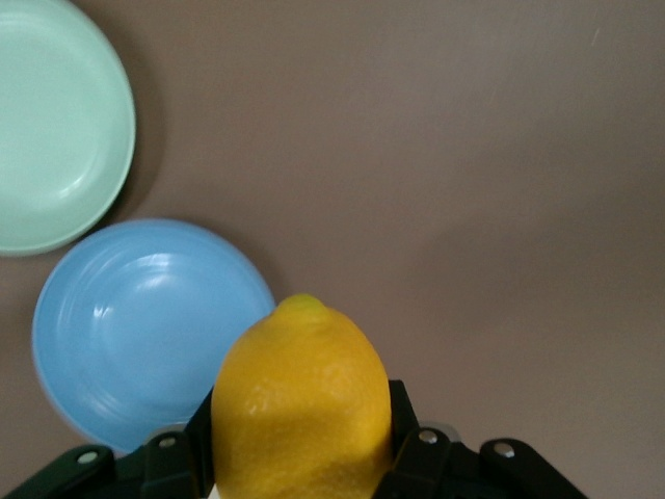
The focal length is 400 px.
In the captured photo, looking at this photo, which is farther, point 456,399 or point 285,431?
point 456,399

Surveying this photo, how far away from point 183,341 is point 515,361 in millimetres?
288

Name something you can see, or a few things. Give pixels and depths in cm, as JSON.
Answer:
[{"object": "lemon", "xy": [300, 400], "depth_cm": 12.0}]

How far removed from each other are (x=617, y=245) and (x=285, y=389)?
343 millimetres

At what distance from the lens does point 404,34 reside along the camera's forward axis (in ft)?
1.05

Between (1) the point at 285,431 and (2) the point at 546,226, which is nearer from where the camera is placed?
(1) the point at 285,431

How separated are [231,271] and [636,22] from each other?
381mm

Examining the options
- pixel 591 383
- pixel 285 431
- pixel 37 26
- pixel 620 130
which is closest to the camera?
pixel 285 431

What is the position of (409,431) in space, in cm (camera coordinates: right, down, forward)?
(2.2, 5.3, 11.7)

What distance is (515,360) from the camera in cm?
35.5

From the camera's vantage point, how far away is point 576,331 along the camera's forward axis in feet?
1.16

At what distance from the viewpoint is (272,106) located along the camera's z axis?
1.071 ft

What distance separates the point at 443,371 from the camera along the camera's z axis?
1.169 ft

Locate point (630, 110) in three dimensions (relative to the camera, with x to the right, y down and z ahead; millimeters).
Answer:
(244, -116, 329)

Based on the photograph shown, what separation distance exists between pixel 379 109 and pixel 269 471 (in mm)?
283

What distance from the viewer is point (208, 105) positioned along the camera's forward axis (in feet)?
1.07

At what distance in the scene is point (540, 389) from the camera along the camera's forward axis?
14.12 inches

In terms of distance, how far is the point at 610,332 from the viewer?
1.153 feet
